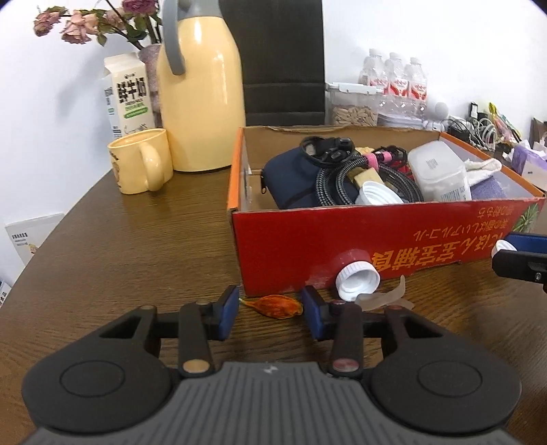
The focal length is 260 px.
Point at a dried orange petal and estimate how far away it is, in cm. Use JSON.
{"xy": [274, 307], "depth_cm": 15.7}
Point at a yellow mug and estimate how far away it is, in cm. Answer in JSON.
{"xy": [142, 161], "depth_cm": 30.9}
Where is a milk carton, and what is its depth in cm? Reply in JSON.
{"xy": [128, 96], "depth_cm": 36.6}
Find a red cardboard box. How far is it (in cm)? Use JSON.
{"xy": [376, 240], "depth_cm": 15.0}
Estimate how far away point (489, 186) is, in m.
0.199
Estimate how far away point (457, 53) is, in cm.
48.1
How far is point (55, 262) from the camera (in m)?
0.213
